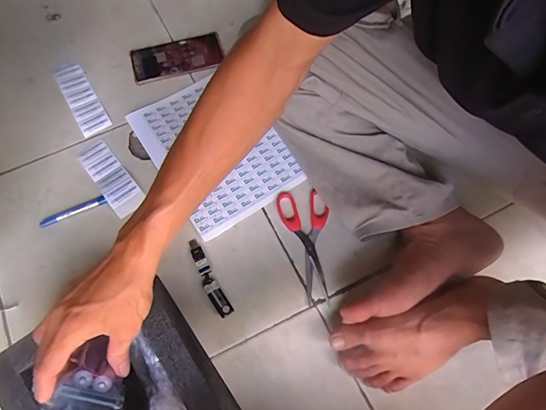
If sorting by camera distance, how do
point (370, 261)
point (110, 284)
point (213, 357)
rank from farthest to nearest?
point (370, 261) → point (213, 357) → point (110, 284)

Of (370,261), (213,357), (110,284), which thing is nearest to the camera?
(110,284)

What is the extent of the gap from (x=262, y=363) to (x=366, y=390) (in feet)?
0.448

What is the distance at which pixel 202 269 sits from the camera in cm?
49.9

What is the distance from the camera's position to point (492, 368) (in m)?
0.477

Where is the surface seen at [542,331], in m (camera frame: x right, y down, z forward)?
(0.258, 0.122, 0.369)

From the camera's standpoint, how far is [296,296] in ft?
1.655

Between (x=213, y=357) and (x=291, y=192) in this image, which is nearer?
(x=213, y=357)

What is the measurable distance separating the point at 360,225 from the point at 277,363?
0.215m

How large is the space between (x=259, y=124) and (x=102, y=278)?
205 mm

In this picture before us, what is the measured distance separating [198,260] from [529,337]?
383 mm

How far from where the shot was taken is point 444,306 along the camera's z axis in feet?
1.478

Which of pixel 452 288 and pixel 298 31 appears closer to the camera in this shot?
pixel 298 31

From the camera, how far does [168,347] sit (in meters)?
0.372

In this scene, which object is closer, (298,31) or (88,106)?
(298,31)

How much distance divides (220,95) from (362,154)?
0.259 metres

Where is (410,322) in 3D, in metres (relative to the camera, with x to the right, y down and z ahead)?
(0.165, 0.143, 0.449)

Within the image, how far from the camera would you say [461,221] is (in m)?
0.494

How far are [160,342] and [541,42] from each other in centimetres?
39.4

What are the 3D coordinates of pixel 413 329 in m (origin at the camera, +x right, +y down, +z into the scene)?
(0.166, 0.149, 0.443)

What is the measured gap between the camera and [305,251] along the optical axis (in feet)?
1.718

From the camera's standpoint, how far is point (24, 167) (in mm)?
540

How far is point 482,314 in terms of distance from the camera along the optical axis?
1.378 ft
